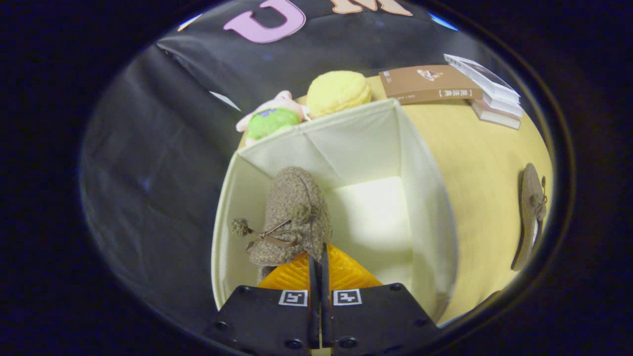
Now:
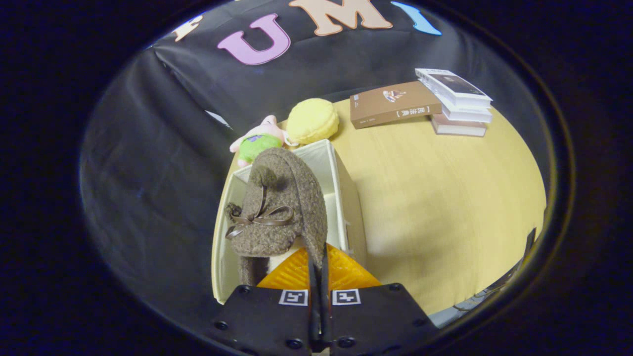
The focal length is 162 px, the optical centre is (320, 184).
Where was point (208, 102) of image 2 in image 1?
[213, 83]
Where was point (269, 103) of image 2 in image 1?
[282, 80]
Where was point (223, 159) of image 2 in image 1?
[228, 140]
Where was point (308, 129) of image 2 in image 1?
[336, 101]
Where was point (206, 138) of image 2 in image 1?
[210, 120]
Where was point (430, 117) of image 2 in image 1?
[470, 102]
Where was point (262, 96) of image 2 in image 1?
[274, 73]
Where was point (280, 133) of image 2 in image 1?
[298, 108]
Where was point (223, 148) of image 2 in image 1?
[229, 128]
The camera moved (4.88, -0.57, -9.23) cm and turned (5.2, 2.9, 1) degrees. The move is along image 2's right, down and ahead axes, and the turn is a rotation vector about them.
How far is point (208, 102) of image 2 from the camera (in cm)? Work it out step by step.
Same point in image 1: (213, 83)
Lens distortion: too large to triangulate
Depth: about 63.5 cm
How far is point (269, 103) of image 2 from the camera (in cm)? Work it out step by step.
Same point in image 1: (282, 80)
Lens distortion: too large to triangulate
Depth: about 72.0 cm
